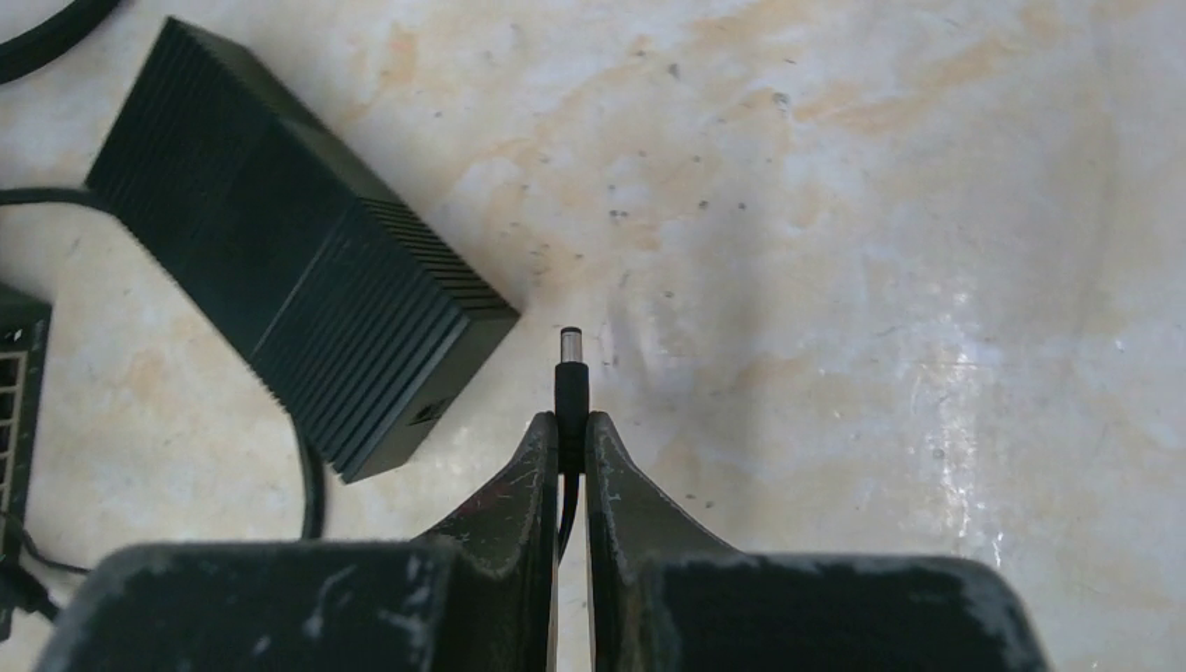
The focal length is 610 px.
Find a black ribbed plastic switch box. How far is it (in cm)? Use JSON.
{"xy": [364, 322], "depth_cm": 16.9}
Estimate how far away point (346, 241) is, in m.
0.17
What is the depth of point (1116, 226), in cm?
13.5
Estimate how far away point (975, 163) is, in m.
0.14
